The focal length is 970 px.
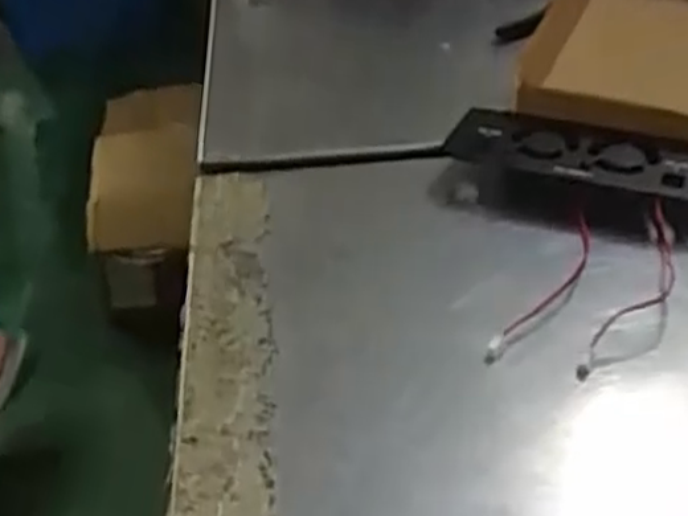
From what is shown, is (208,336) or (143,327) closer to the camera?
(208,336)

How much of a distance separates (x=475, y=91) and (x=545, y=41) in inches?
3.12

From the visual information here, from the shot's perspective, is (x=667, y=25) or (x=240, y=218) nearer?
(x=240, y=218)

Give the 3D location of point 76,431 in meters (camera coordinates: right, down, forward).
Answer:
(-0.379, 0.246, 1.379)

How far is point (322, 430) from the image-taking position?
0.394 m

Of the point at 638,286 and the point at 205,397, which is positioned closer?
the point at 205,397

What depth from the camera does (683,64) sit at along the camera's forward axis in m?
0.726

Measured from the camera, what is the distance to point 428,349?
1.442 feet

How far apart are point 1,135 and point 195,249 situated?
191.4 centimetres

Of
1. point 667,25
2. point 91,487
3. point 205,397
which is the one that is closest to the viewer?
point 205,397

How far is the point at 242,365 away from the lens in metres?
0.428

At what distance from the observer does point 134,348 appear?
1695 millimetres

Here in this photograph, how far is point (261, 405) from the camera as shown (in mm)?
409

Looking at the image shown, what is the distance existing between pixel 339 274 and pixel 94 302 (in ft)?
4.278

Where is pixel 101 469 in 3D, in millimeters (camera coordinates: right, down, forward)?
(-338, 294, 1355)

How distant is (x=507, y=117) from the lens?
0.550 meters

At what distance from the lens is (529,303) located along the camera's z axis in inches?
17.91

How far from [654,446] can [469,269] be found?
0.144 metres

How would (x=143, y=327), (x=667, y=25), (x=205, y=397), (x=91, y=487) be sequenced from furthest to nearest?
(x=143, y=327) → (x=91, y=487) → (x=667, y=25) → (x=205, y=397)

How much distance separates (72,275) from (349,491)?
146.3 cm

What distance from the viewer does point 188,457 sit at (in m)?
0.387

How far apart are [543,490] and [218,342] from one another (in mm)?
162

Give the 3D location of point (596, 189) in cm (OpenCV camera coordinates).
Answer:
(13.1, -3.5, 50.3)
